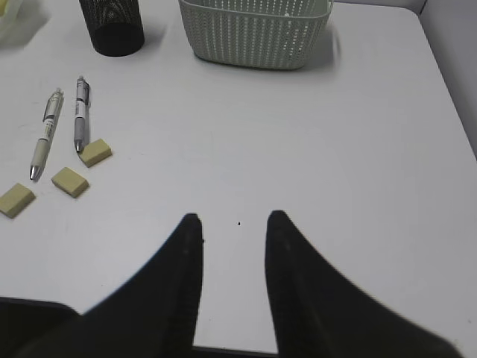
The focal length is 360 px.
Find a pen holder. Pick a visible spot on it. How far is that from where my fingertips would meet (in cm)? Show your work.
Where the fingertips would meet: at (236, 242), depth ~ 12.1 cm
Pen holder: at (113, 20), depth ~ 48.8 cm
Ahead = object depth - fingertip depth = 48.8 - 12.1 = 36.7 cm
Right of the fingertips ~ -16.6 cm
Down from the fingertips ~ -21.7 cm
Total distance = sqrt(ahead**2 + right**2 + down**2) = sqrt(36.7**2 + (-16.6)**2 + (-21.7)**2) = 45.8 cm
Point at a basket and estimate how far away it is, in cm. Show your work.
Position in the image: (264, 33)
Edge pixels: (186, 34), (318, 34)
Apparent size = 318 - 186 = 132 px
True size ~ 17.5 cm
Depth = focal length * true size / apparent size = 360 * 17.5 / 132 = 47.7 cm
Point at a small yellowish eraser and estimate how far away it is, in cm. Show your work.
Position in the image: (19, 197)
Edge pixels: (7, 192), (22, 208)
Apparent size = sqrt((22 - 7)**2 + (208 - 192)**2) = 22 px
True size ~ 2.3 cm
Depth = focal length * true size / apparent size = 360 * 2.3 / 22 = 37.6 cm
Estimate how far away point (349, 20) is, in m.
0.608
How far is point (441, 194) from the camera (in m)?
0.399
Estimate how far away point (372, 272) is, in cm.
34.2
